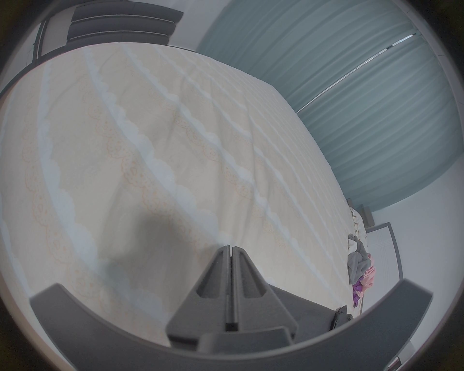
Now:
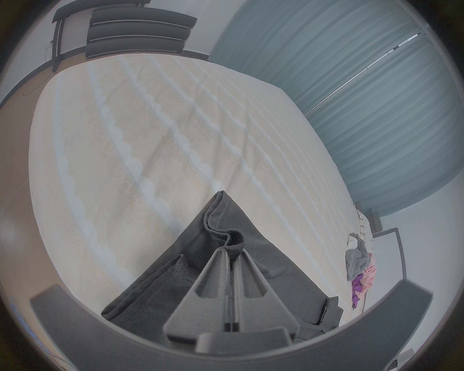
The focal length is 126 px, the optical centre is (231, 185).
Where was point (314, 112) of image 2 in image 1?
[305, 110]
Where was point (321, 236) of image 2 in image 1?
[330, 252]
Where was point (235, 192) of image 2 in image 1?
[251, 242]
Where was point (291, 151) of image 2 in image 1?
[297, 160]
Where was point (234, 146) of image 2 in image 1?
[241, 167]
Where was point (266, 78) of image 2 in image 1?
[256, 75]
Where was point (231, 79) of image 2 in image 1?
[224, 73]
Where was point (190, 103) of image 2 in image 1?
[172, 102]
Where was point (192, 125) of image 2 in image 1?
[177, 140]
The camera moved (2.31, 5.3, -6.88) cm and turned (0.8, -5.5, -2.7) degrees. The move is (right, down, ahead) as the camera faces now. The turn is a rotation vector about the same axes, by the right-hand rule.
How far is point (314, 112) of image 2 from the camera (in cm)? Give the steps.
Same point in image 1: (305, 110)
Lens distortion: too large to triangulate
Depth ≈ 108.7 cm
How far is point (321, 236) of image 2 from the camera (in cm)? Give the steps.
Same point in image 1: (330, 252)
Lens distortion: too large to triangulate
Depth ≈ 30.1 cm
